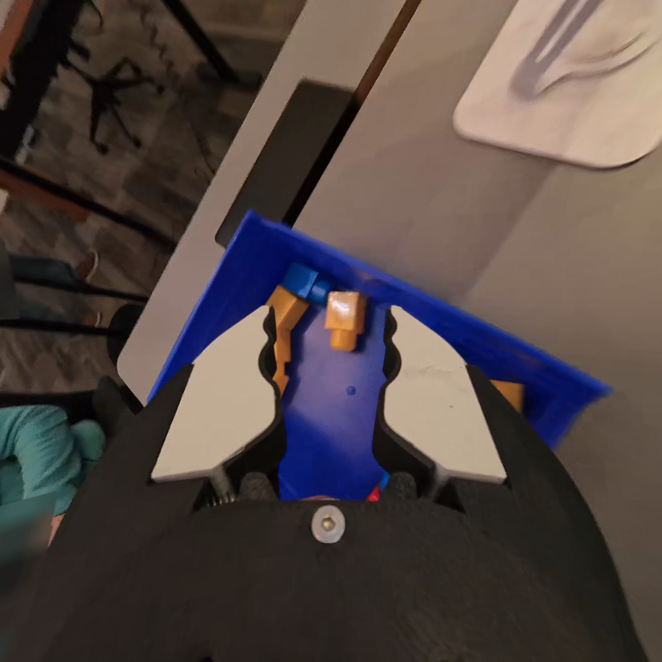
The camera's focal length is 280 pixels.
Compared with the point at (x=613, y=444), the point at (x=413, y=114) is farther from the lens by 9.8 cm.
For the point at (x=94, y=60) versus the point at (x=480, y=385), the deeper object is the point at (x=94, y=60).
Looking at the point at (x=278, y=210) and the point at (x=107, y=610), what sits nearer the lens is the point at (x=107, y=610).
A straight line from the point at (x=613, y=444) to the point at (x=480, y=385) would be 22.7 cm long.
The distance from the camera to the point at (x=101, y=15) is 237.6 cm.
